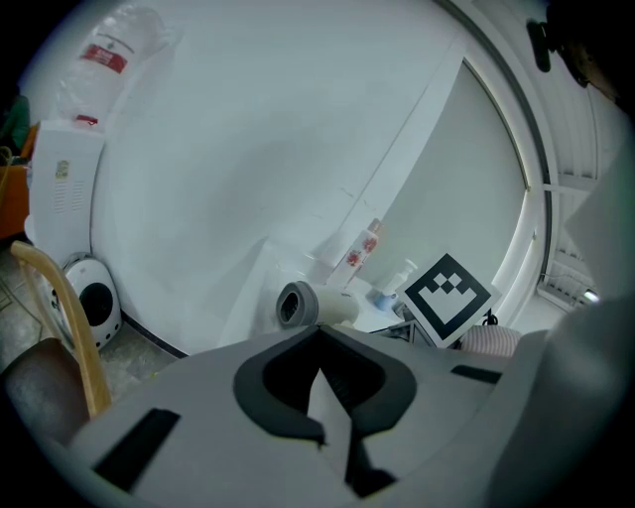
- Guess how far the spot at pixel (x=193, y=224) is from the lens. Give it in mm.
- About 334 mm.
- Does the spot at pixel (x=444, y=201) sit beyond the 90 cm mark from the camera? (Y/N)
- N.
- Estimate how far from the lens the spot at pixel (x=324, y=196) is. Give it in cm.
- The depth is 36.2 cm.
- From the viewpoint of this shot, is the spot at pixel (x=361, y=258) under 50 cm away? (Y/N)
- Y.
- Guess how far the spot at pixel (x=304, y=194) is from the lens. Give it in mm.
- It's about 354 mm away.
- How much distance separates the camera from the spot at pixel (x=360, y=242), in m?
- Roughly 0.299 m.
